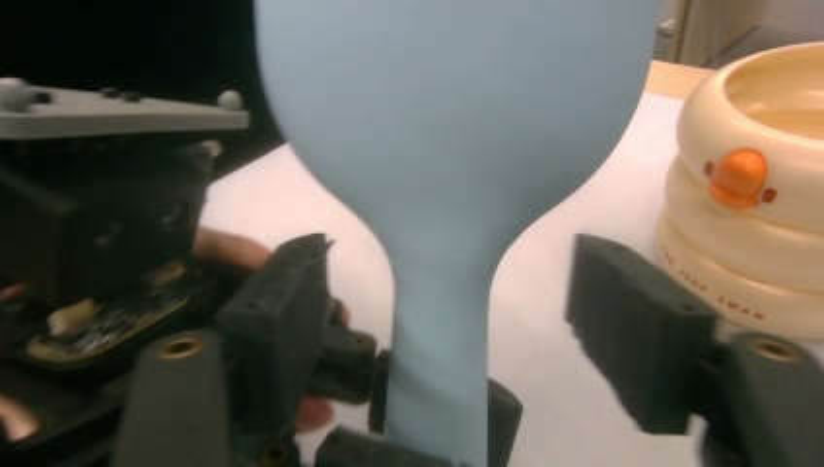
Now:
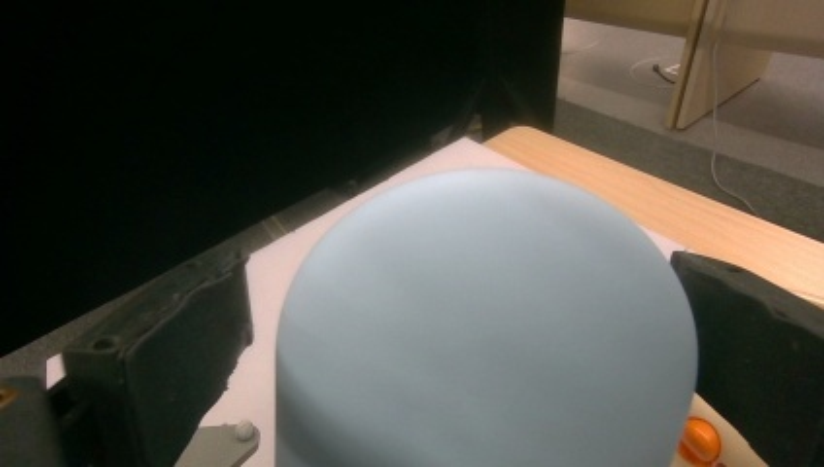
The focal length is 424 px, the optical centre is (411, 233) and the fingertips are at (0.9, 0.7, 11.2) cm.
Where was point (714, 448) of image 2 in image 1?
[758, 175]
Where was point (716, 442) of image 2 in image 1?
[761, 168]
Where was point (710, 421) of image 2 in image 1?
[758, 149]
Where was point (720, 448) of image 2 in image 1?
[765, 173]
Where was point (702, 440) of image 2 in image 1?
[745, 171]
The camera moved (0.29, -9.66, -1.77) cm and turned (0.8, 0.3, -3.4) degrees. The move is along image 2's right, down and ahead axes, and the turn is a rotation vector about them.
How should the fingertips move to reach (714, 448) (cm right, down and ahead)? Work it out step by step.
Match in image 1: (758, 175)
Lens distortion: small
Corrected for the turn = (758, 175) rotated by (-0.8, -0.3, 3.4) degrees = (756, 202)
Disparity in y = 202 − 448 = -246 px
Pixels from centre = 202 − 233 = -31 px
Depth = (focal length × move down − pixels from centre × move ahead) / disparity = (424 × (-9.66) − (-31) × (-1.77)) / (-246) = (-4095.84 − 54.87) / (-246) = -4150.71 / (-246) = 16.9 cm
Right of the camera ≈ 12.2 cm
Down from the camera ≈ 8.7 cm
Offset = (right, down, depth) − fingertips = (12.2, 8.7, 16.9) − (0.9, 0.7, 11.2) = (11.3, 8.0, 5.7) cm
Would the fingertips close on that exact spot? no
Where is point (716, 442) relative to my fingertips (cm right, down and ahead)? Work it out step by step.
Match in image 1: (761, 168)
Lens distortion: small
Corrected for the turn = (761, 168) rotated by (-0.8, -0.3, 3.4) degrees = (760, 195)
Disparity in y = 195 − 442 = -247 px
Pixels from centre = 195 − 233 = -38 px
Depth = (focal length × move down − pixels from centre × move ahead) / disparity = (424 × (-9.66) − (-38) × (-1.77)) / (-247) = (-4095.84 − 67.26) / (-247) = -4163.1 / (-247) = 16.9 cm
Right of the camera ≈ 12.3 cm
Down from the camera ≈ 8.4 cm
Offset = (right, down, depth) − fingertips = (12.3, 8.4, 16.9) − (0.9, 0.7, 11.2) = (11.4, 7.7, 5.7) cm
Would the fingertips close on that exact spot? no
